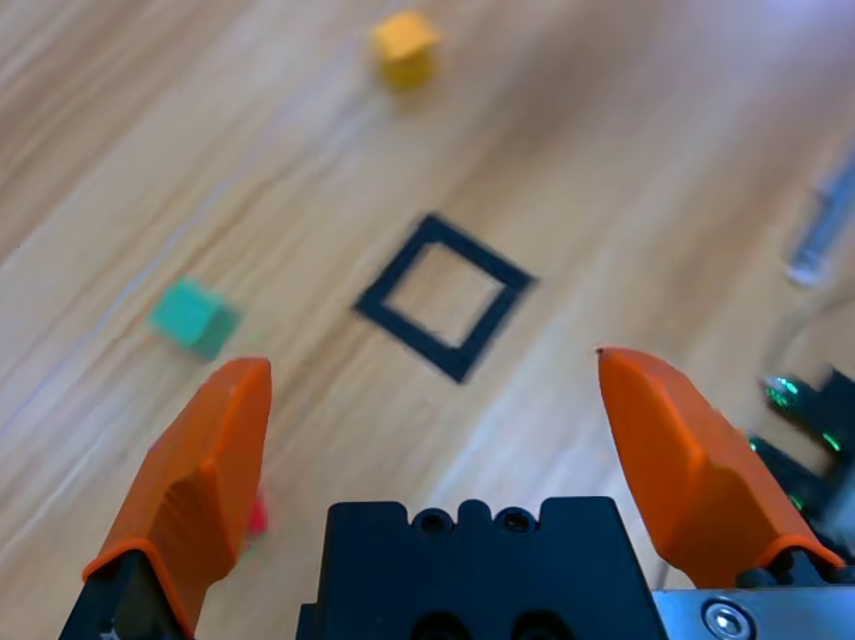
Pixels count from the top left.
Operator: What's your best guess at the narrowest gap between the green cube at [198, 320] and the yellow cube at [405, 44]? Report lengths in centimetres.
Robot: 22.7
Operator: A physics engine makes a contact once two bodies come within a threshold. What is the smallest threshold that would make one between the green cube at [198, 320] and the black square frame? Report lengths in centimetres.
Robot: 8.4
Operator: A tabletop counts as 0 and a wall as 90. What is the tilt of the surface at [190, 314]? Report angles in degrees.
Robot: 1
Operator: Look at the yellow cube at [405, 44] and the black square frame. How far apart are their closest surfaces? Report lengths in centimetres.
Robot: 11.5
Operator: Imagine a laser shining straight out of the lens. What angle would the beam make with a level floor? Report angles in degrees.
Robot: 72
